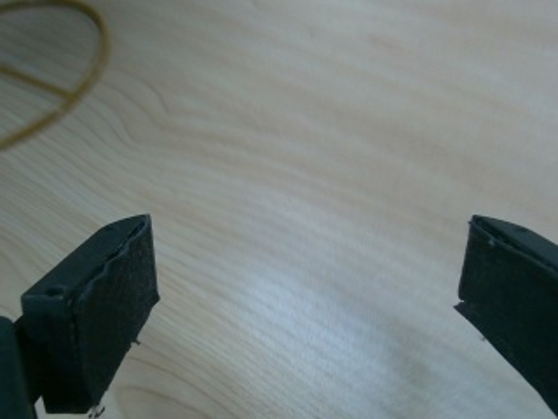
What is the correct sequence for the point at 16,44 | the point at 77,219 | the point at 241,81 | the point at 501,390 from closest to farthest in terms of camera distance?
the point at 501,390, the point at 77,219, the point at 241,81, the point at 16,44

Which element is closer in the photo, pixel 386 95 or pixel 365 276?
pixel 365 276

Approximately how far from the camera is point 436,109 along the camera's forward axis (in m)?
0.20

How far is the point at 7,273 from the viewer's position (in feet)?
0.58

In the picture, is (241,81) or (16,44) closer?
(241,81)

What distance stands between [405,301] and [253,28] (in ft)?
0.66

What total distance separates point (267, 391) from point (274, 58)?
7.46 inches

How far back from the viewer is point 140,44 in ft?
0.85

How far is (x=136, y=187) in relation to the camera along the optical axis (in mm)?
196

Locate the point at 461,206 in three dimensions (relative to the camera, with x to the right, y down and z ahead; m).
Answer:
(0.084, -0.001, 0.174)

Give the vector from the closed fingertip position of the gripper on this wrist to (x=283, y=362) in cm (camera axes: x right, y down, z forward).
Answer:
(-0.6, 5.3, 3.5)

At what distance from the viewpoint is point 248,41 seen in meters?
0.25

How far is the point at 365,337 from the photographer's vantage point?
149 millimetres

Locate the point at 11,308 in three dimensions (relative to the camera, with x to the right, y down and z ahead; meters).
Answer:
(-0.120, 0.044, 0.167)

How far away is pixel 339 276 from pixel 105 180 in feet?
0.43

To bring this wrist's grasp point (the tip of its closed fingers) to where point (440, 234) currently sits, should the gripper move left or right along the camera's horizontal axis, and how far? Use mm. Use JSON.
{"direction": "right", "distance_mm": 64}

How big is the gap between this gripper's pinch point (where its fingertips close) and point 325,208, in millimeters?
70

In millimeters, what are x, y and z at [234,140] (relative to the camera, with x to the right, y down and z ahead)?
(-24, -38, 207)

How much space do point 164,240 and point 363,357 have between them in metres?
0.10

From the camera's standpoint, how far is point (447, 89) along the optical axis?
0.692 feet

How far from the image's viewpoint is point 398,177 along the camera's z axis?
0.608ft

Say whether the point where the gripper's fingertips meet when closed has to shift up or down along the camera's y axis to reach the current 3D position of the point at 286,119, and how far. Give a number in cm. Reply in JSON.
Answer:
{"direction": "up", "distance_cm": 5.6}

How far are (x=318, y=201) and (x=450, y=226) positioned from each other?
6.0cm

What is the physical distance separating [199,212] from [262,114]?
69mm

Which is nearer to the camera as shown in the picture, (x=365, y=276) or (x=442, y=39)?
(x=365, y=276)

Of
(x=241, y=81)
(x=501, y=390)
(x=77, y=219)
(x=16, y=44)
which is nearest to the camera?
(x=501, y=390)

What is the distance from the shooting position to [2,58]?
0.878 feet
